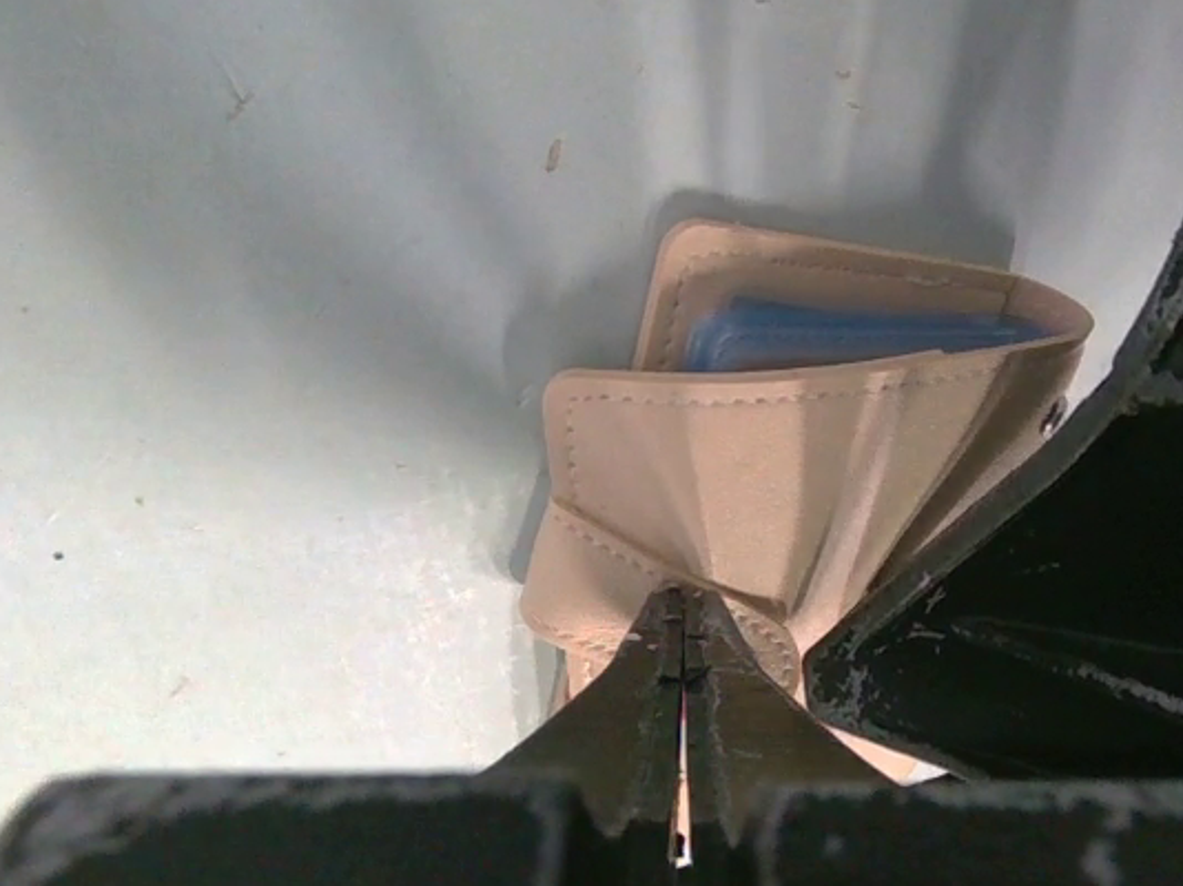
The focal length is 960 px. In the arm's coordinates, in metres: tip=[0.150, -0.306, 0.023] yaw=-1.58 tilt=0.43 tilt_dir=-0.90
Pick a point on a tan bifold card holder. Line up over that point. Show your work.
Tan bifold card holder: at (758, 483)
Spot straight below the gripper: (655, 557)
Error right in the image ≈ 0.012 m
Error up in the image ≈ 0.022 m
Image right, in the arm's axes = (cos(yaw), sin(yaw)) = (cos(-1.58), sin(-1.58)) = (-0.009, -1.000)
Image up, in the arm's axes = (-sin(yaw), cos(yaw)) = (1.000, -0.009)
Move = error right · image right + error up · image up = 0.012 · (-0.009, -1.000) + 0.022 · (1.000, -0.009) = (0.022, -0.012) m
New position = tip + move = (0.150, -0.306) + (0.022, -0.012) = (0.172, -0.318) m
Distance to move = √(0.022² + (-0.012)²) = 0.025 m
Lined up already (within 0.02 m)? 0.025 ≥ 0.02, so no
